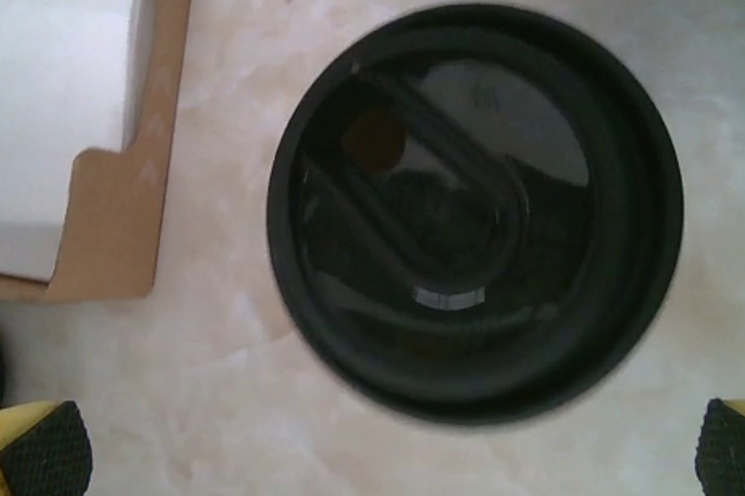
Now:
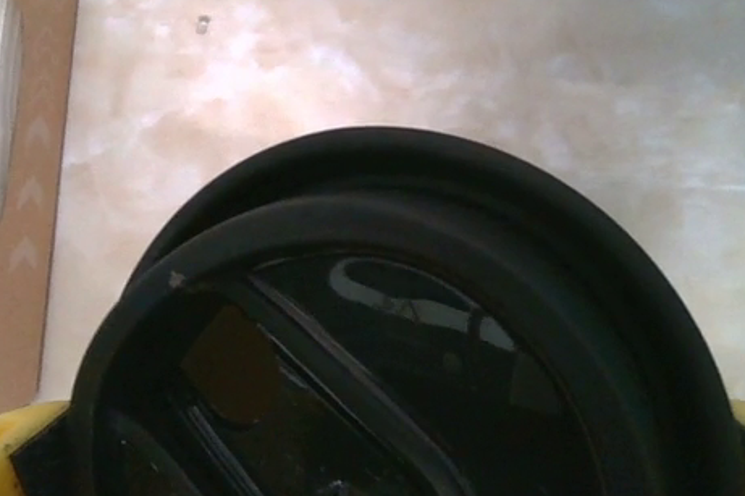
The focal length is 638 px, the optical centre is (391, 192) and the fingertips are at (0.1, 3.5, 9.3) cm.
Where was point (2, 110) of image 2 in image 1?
[138, 61]
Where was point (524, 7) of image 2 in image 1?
out of view
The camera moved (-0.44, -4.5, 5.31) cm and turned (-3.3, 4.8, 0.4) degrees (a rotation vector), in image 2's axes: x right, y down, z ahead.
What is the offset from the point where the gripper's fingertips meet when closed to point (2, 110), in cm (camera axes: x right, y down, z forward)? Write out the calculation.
In image 1: (138, 61)
Lens distortion: small
Corrected for the turn = (138, 61) rotated by (3.3, -4.8, -0.4) degrees = (69, 18)
Shift in y = 18 - 110 = -92 px
Pixels from centre = 18 - 192 = -174 px
Depth = (focal length * move down - pixels from centre * move ahead) / shift = (638 * (-4.5) - (-174) * 5.31) / (-92) = (-2871 - (-923.94)) / (-92) = -1947.06 / (-92) = 21.2 cm
Right of the camera ≈ -13.1 cm
Down from the camera ≈ -2.8 cm
Offset = (right, down, depth) - fingertips = (-13.1, -2.8, 21.2) - (0.1, 3.5, 9.3) = (-13.2, -6.3, 11.9) cm
Between the fingers? no
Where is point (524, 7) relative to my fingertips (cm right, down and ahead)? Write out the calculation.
In image 1: out of view, so can't triangulate
Estimated depth ≈ 18.9 cm
Right of the camera = (x - centre x) * depth / focal length = (524 - 391) * 18.9 / 638 = 3.9 cm
Down from the camera = (y - centre y) * depth / focal length = (7 - 192) * 18.9 / 638 = -5.5 cm
Offset = (right, down, depth) - fingertips = (3.9, -5.5, 18.9) - (0.1, 3.5, 9.3) = (3.8, -9.0, 9.6) cm
Between the fingers? no
